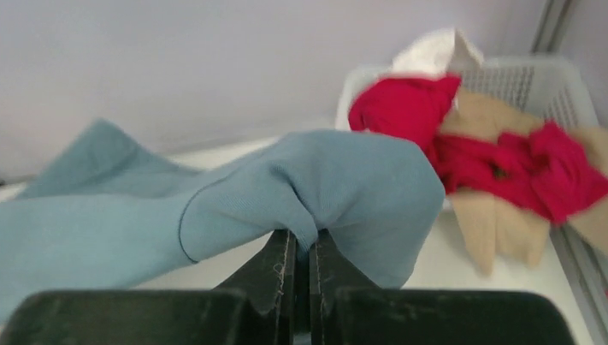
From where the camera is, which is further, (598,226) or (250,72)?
(250,72)

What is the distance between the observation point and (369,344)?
3.1cm

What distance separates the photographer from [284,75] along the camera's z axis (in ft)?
2.135

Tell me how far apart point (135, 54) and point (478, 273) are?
62.7 cm

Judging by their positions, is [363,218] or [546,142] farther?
[546,142]

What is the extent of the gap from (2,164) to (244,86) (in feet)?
2.073

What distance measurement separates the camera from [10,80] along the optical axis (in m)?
0.656

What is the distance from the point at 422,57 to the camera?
1.796 feet

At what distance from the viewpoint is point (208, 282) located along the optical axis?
600 millimetres

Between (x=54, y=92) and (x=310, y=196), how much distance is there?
0.731 m

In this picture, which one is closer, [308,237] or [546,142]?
[308,237]

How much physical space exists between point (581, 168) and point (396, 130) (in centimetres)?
20.6

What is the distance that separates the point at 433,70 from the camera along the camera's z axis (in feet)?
1.743

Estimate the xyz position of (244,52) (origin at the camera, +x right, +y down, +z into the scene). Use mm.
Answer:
(-97, -195, 613)

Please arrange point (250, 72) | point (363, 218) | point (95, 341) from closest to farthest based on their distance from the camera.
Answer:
point (95, 341) < point (363, 218) < point (250, 72)

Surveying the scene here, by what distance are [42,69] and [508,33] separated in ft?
2.535

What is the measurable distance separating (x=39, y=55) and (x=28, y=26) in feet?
0.182

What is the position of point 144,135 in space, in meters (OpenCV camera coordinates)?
(-0.331, -0.076, 0.777)

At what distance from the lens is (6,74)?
644mm

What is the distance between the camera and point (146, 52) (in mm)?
610

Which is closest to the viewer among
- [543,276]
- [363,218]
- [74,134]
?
[363,218]

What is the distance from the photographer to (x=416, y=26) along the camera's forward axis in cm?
57.6

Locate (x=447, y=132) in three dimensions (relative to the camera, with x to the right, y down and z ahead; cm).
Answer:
(22.2, -6.2, 56.7)
